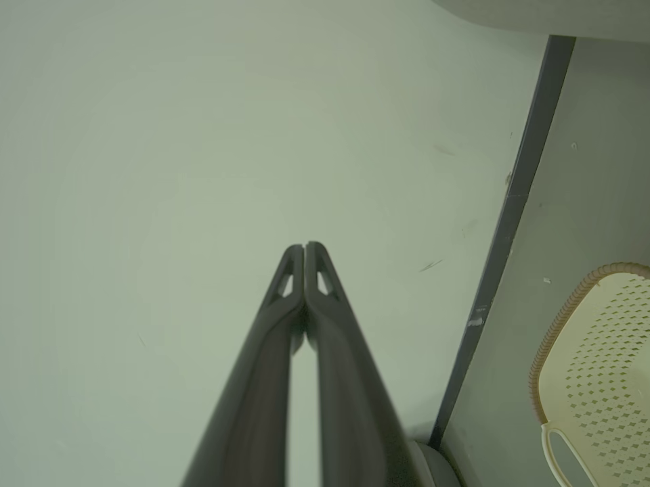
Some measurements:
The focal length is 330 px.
<question>How distant is the point at [560, 422] from the basket at [627, 379] (cm)?</question>
<answer>~10.9 cm.</answer>
<question>The point at [503, 68] vs the point at [421, 339], which is nearer the lens?</question>
<answer>The point at [503, 68].</answer>
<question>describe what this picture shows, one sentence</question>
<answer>A wrist-camera view of closed dark gripper fingers in front of a scuffed pale surface, with a dark strip and part of a cream perforated basket on the right.</answer>
<question>From the viewpoint of this shot, is the point at [583, 109] under 80 cm away?</question>
<answer>Yes.</answer>
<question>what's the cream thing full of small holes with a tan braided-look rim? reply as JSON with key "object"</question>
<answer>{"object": "basket"}</answer>
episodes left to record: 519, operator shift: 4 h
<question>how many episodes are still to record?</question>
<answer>519 episodes</answer>
<question>Does the gap between the lens and the point at [223, 155] exceed 21 cm?</question>
<answer>Yes.</answer>
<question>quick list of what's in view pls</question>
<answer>gripper fingers, pale surface, dark strip, perforated basket</answer>
